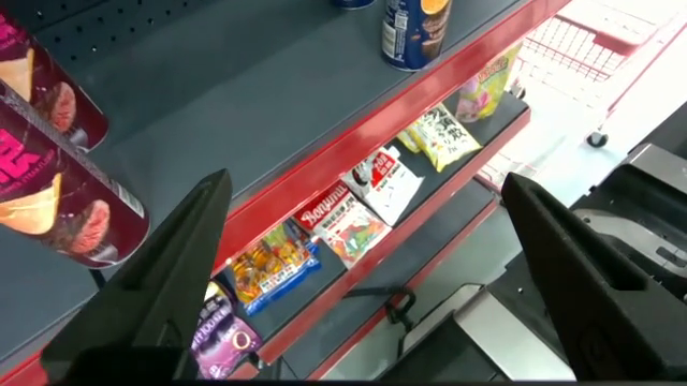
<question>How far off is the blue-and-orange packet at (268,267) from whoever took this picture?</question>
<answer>About 68.1 centimetres.</answer>
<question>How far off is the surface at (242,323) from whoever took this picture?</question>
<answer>About 65.0 centimetres.</answer>
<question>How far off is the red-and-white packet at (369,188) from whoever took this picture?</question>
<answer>About 75.7 centimetres.</answer>
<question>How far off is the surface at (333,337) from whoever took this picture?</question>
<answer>About 104.3 centimetres.</answer>
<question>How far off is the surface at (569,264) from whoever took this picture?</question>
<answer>About 9.1 centimetres.</answer>
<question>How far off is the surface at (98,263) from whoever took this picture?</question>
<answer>About 28.0 centimetres.</answer>
